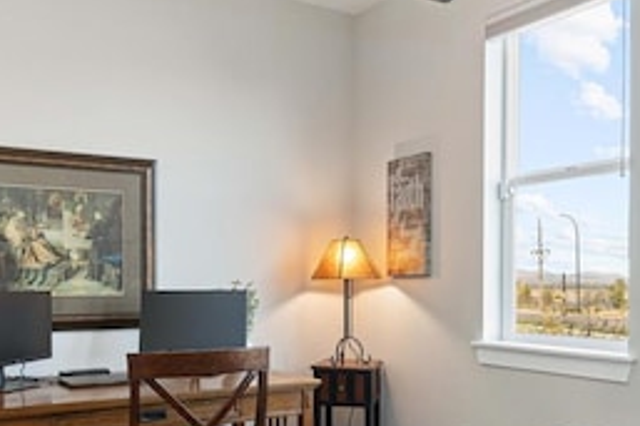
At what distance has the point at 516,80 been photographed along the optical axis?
3732mm

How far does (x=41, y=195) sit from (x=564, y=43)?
2.53 meters

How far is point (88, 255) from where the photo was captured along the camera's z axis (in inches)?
146

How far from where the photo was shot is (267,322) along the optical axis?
4.22m

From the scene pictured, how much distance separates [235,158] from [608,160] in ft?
6.50

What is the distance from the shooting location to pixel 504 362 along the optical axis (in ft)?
11.4

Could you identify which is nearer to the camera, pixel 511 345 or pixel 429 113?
pixel 511 345

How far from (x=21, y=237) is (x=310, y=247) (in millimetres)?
1632

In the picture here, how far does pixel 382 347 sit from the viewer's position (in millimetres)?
4285

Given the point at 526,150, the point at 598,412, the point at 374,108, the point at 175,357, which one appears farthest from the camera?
the point at 374,108

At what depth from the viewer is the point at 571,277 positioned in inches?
132

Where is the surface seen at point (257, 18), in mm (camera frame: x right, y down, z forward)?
(-354, -1082, 4395)

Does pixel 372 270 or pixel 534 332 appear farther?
pixel 372 270

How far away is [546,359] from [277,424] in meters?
1.46

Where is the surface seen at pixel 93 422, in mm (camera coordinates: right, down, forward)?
(-886, 822, 2852)

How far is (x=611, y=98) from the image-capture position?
3.21 m

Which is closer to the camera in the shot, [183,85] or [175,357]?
[175,357]

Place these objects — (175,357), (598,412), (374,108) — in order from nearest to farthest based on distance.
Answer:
(175,357)
(598,412)
(374,108)

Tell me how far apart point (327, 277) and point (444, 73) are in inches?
49.0

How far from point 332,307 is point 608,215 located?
182cm

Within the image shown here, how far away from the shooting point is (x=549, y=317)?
345 centimetres

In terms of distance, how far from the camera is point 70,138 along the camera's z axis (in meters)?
3.73

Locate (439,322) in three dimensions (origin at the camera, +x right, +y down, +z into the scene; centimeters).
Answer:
(62, 58, 388)
